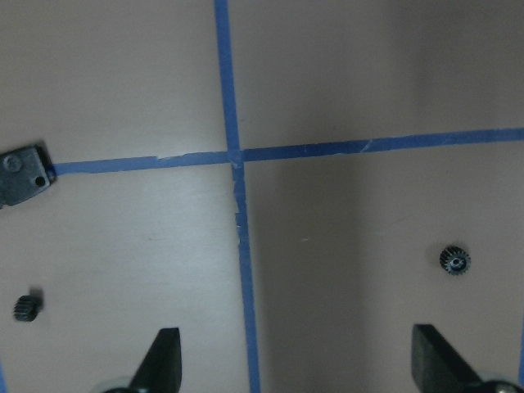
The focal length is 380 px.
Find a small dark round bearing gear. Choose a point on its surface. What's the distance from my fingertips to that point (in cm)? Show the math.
Where the fingertips would meet: at (293, 334), depth ≈ 16.0 cm
Small dark round bearing gear: at (455, 261), depth ≈ 31.4 cm
Ahead = object depth - fingertip depth = 31.4 - 16.0 = 15.4 cm
Right of the fingertips ≈ 14.6 cm
Down from the fingertips ≈ -0.5 cm
Distance = √(ahead² + right² + down²) = √(15.4² + 14.6² + (-0.5)²) = 21.2 cm
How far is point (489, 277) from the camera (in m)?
0.321
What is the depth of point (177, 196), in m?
0.314
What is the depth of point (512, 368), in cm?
34.0
